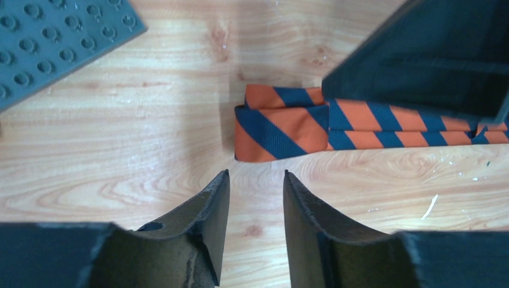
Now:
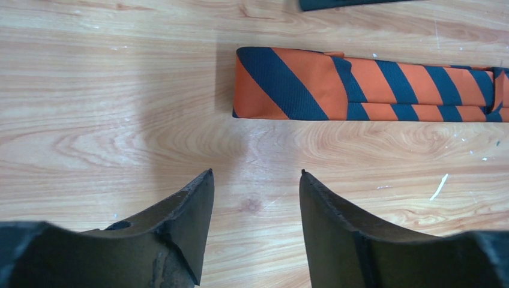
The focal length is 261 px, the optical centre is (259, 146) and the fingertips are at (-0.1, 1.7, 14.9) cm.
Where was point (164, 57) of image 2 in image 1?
[179, 118]
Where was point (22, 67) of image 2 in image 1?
[77, 136]
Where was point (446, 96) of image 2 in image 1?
[430, 124]
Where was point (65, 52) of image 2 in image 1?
[106, 122]
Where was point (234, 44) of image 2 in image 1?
[233, 102]
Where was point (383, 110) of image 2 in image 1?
[368, 139]
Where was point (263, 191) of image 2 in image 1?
[264, 218]
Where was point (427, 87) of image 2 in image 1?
[409, 119]
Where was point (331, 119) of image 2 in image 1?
[311, 152]
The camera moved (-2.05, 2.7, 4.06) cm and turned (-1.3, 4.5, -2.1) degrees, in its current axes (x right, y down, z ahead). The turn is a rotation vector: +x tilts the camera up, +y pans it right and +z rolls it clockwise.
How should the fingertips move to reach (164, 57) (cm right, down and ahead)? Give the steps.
Match in image 1: (179, 118)
Lens distortion: small
Without the rotation = (179, 118) rotated by (1.3, -4.5, 2.1) degrees = (157, 108)
Shift in y = 108 - 57 = 51 px
Pixels from centre = 108 - 146 = -38 px
Depth = (focal length * move down - pixels from centre * move ahead) / shift = (261 * 2.7 - (-38) * 4.06) / 51 = (704.7 - (-154.28)) / 51 = 858.98 / 51 = 16.8 cm
Right of the camera = (x - centre x) * depth / focal length = (164 - 259) * 16.8 / 261 = -6.1 cm
Down from the camera = (y - centre y) * depth / focal length = (57 - 146) * 16.8 / 261 = -5.7 cm
Offset = (right, down, depth) - fingertips = (-6.1, -5.7, 16.8) - (-0.1, 1.7, 14.9) = (-6.0, -7.4, 1.9) cm
Between the fingers? no
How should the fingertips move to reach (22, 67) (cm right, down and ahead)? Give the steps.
Match in image 1: (77, 136)
Lens distortion: small
Without the rotation = (77, 136) rotated by (1.3, -4.5, 2.1) degrees = (45, 122)
Shift in y = 122 - 67 = 55 px
Pixels from centre = 122 - 146 = -24 px
Depth = (focal length * move down - pixels from centre * move ahead) / shift = (261 * 2.7 - (-24) * 4.06) / 55 = (704.7 - (-97.44)) / 55 = 802.14 / 55 = 14.6 cm
Right of the camera ~ -13.5 cm
Down from the camera ~ -4.5 cm
Offset = (right, down, depth) - fingertips = (-13.5, -4.5, 14.6) - (-0.1, 1.7, 14.9) = (-13.4, -6.2, -0.3) cm
Between the fingers? no
